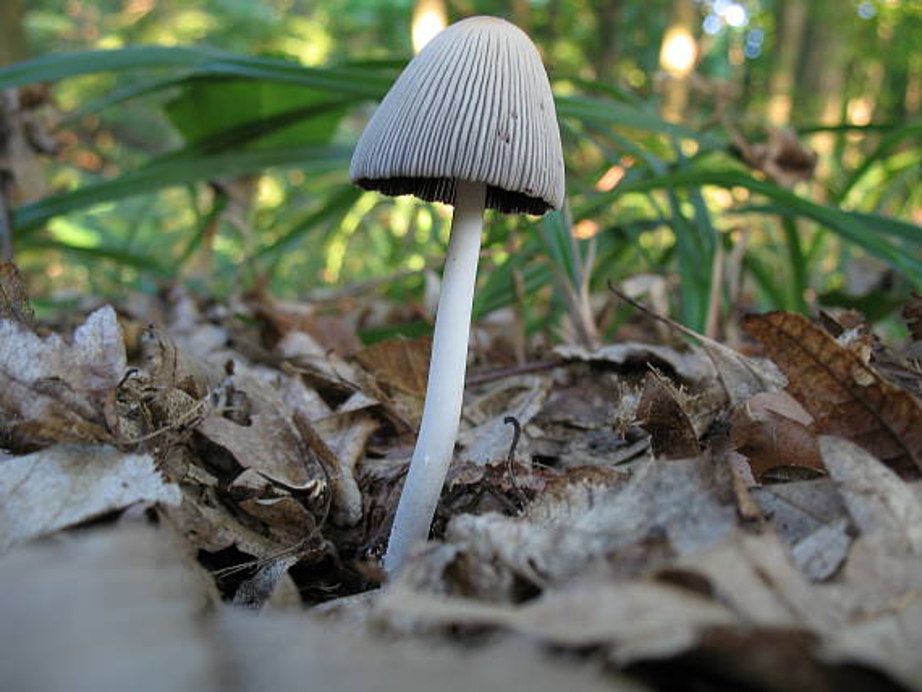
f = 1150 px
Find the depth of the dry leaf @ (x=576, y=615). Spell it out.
Six inches
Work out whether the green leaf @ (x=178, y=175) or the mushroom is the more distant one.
The green leaf
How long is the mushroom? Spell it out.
Four inches
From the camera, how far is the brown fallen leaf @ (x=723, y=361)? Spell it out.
Ten inches
